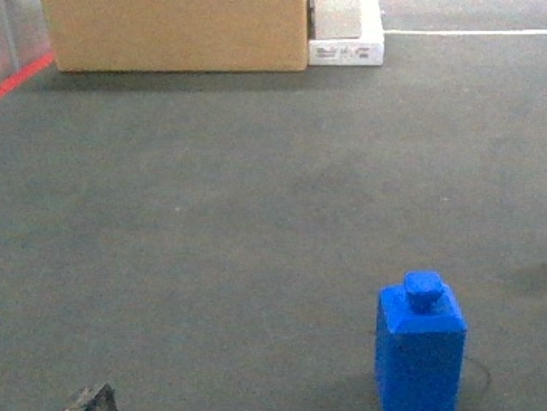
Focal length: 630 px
What is the range offset of point [487, 51] behind point [188, 179]?

roughly 52.8 centimeters

What is the range offset of point [335, 87] behind point [307, 265]?

roughly 51.0 centimeters

What is the range offset of point [19, 301] behind point [349, 338]?

roughly 7.2 centimeters

Judging from the image, how far is point [307, 265] from point [349, 338]?

roughly 11.2 centimeters

